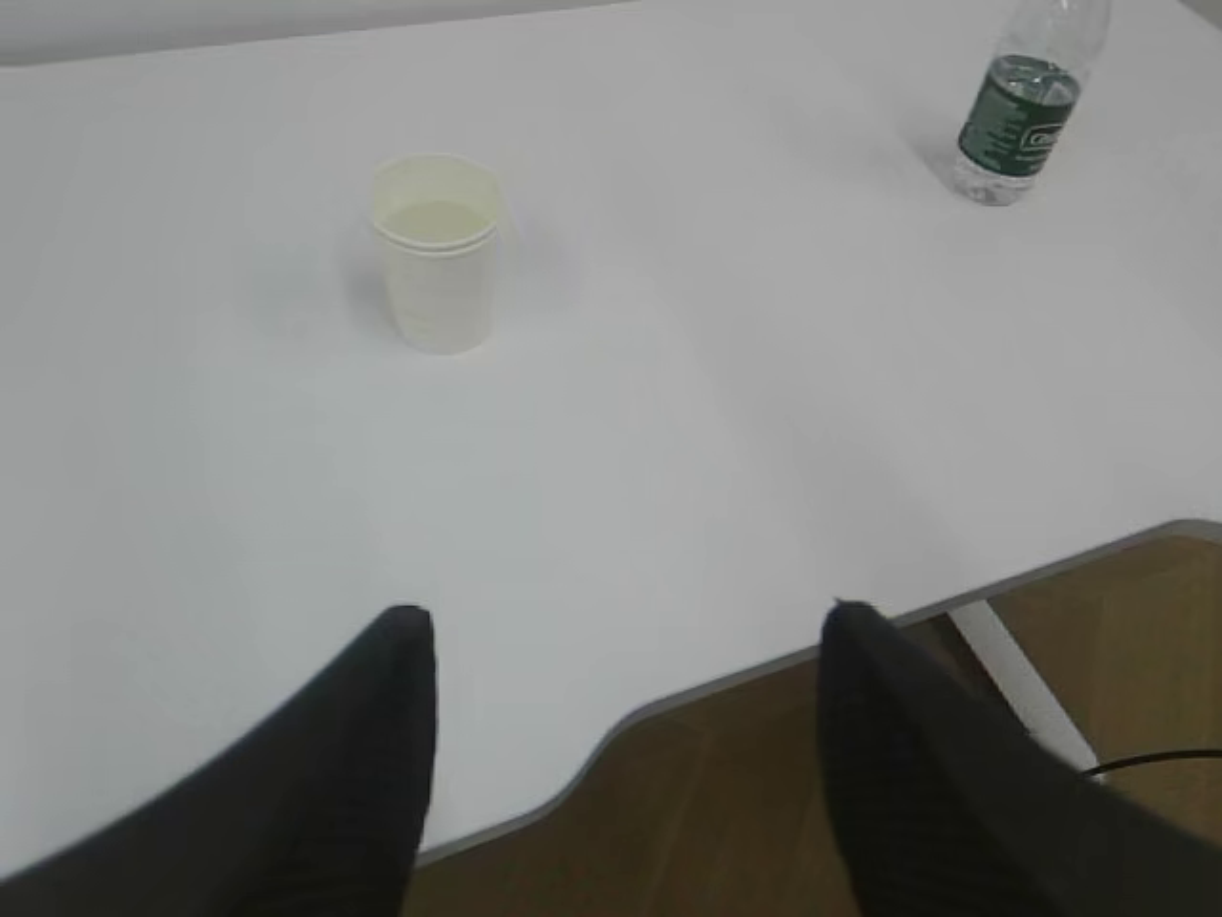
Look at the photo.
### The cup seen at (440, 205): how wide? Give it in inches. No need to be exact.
Close to 2in.

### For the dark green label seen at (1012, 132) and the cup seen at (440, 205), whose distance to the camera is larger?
Farther: the dark green label

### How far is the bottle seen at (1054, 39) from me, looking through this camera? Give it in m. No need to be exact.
The bottle seen at (1054, 39) sits about 0.56m away.

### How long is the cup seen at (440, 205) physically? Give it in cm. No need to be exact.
10cm end to end.

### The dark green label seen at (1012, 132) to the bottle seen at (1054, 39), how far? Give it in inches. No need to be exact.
Close to 2in.

